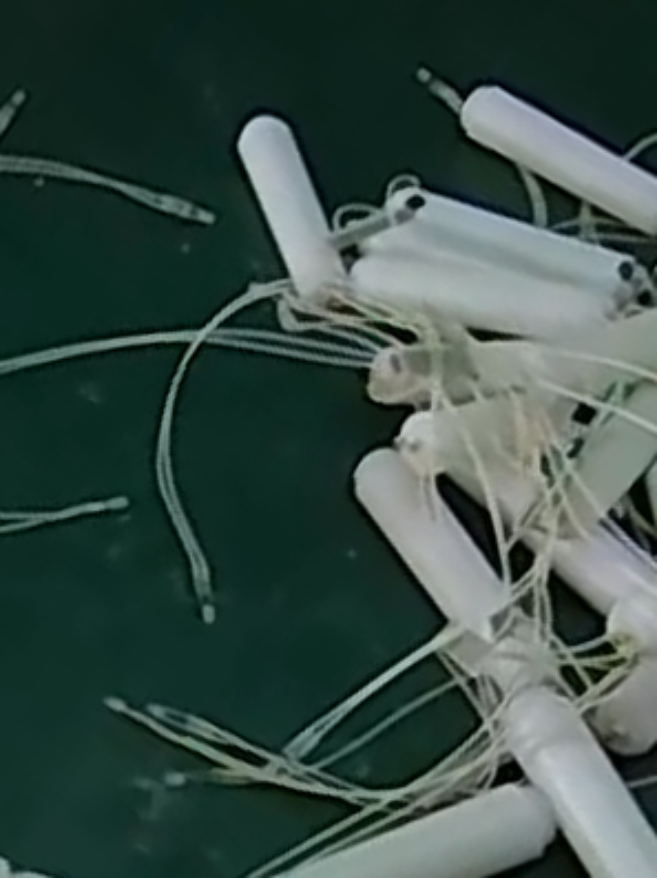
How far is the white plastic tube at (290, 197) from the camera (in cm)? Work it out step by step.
Edge pixels: (255, 116), (326, 292)
True size ≈ 6.6 cm
Apparent size = √((326 − 255)² + (292 − 116)²) = 190 px
Focal length ≈ 1530 px
Depth = focal length × true size ÷ apparent size = 1530 × 6.6 ÷ 190 = 53.1 cm
